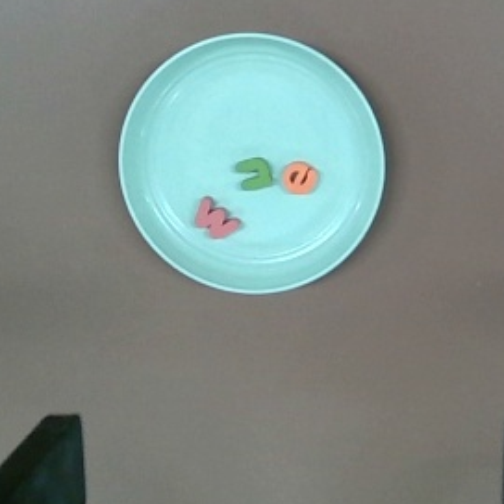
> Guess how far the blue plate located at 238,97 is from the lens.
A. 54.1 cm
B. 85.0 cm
A. 54.1 cm
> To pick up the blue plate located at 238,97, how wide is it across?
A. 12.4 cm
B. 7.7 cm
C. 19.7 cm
C. 19.7 cm
